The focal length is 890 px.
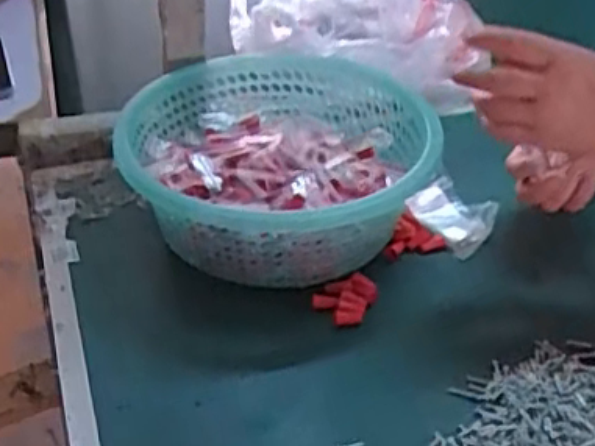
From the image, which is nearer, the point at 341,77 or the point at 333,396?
the point at 333,396

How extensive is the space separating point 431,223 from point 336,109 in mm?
153

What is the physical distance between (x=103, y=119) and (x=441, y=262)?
1.217ft

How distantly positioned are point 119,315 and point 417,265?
260 mm

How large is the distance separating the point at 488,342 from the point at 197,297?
23.7 centimetres

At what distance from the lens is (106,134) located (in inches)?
35.47

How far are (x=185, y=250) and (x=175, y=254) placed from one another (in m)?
0.019

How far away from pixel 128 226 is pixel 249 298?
14.3 cm

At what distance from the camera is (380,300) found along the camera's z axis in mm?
735

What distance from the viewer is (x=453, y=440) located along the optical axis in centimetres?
61.9

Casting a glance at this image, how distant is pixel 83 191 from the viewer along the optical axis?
85.9 centimetres

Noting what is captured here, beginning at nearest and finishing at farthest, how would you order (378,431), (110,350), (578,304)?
(378,431) < (110,350) < (578,304)

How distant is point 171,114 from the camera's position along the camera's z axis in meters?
0.854

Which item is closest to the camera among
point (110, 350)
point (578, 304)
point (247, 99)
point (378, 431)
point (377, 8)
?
point (378, 431)

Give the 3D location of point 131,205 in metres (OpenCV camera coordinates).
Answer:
(-0.155, -0.017, 0.828)

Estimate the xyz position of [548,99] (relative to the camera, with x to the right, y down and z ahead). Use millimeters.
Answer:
(179, -89, 645)

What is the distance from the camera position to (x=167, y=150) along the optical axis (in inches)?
30.62

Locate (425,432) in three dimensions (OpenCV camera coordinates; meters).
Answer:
(0.088, 0.145, 0.624)

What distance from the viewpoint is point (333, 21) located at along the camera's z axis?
1065mm

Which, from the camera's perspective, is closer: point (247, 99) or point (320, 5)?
point (247, 99)

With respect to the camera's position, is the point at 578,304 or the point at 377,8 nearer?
the point at 578,304

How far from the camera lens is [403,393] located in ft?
2.123

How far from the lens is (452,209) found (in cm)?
82.0
